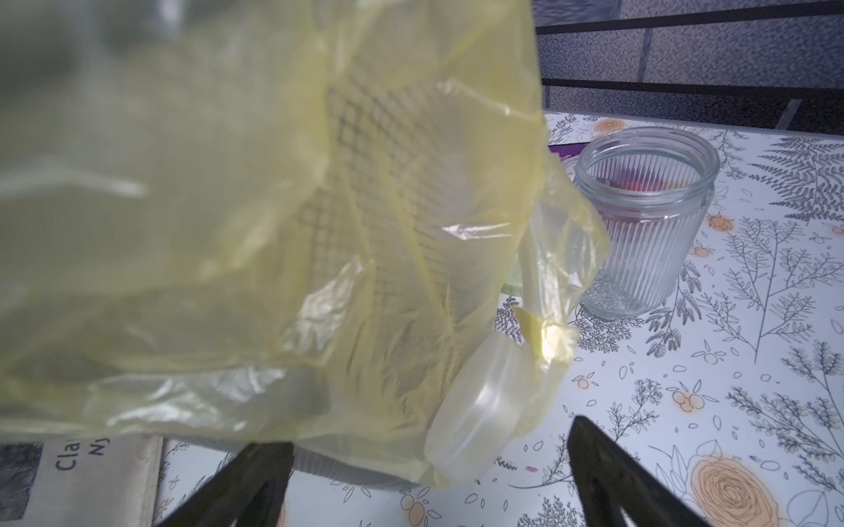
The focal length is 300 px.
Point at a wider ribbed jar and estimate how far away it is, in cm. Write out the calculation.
Position in the image: (646, 171)
Opposite edges: (644, 127), (655, 307)
Apparent span = √((655 - 644)² + (307 - 127)²) = 180 px
Real span ≈ 13.1 cm
Distance from the camera = focal length · real span / apparent span = 300 · 13.1 / 180 = 21.8 cm
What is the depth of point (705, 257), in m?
0.28
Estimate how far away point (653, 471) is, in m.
0.20
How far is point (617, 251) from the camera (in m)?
0.20
